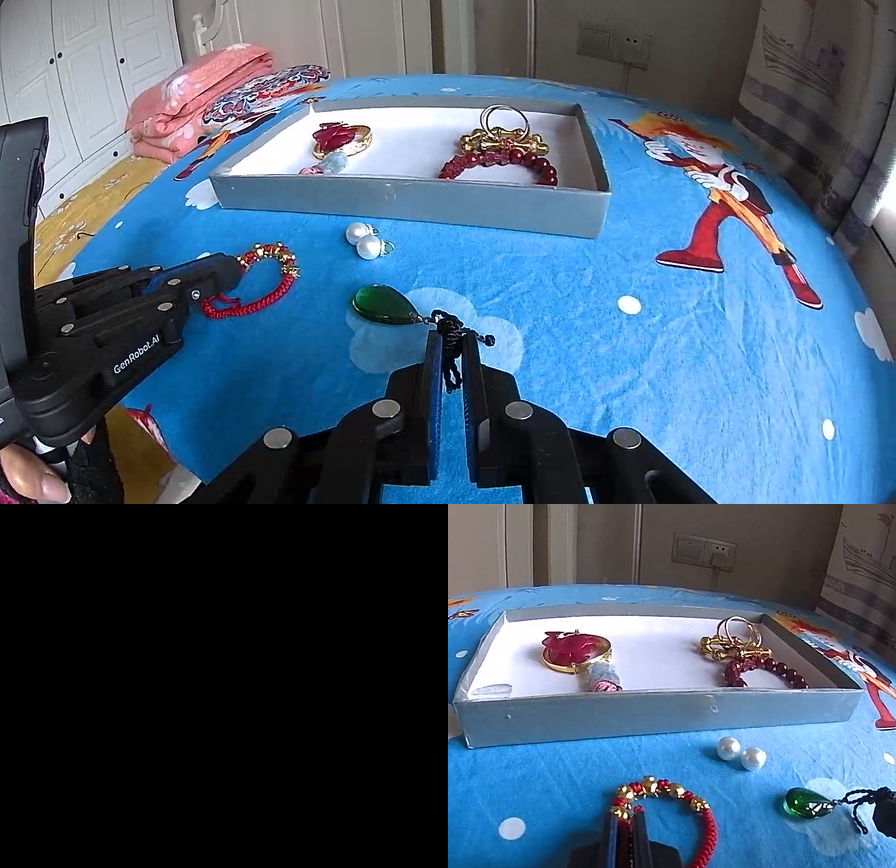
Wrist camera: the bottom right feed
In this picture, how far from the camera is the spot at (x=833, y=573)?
64.7 cm

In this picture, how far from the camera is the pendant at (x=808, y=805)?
14.6 cm

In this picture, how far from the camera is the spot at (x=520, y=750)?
15.8 cm

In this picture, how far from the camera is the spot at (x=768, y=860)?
12.2 cm

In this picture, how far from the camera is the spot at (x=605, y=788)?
14.6 cm

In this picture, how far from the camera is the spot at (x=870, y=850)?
13.2 cm

